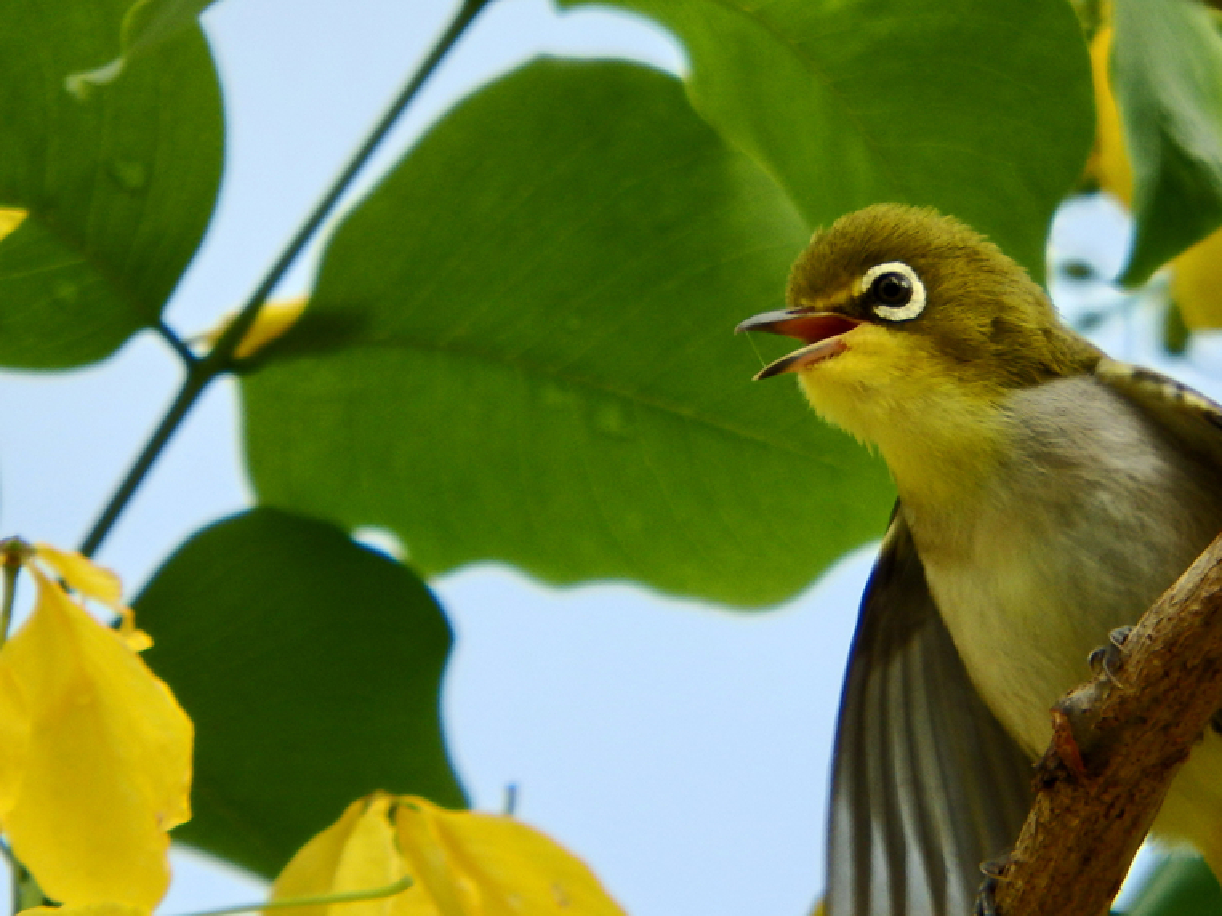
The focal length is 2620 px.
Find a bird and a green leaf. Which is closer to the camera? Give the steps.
Bird: at (1046, 591), depth ≈ 28.9 cm
Green leaf: at (562, 356), depth ≈ 26.0 cm
Comparison: 26.0 < 28.9
Answer: green leaf
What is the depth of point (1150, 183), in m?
0.24
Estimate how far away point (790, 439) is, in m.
0.27
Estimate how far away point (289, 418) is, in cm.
26.5
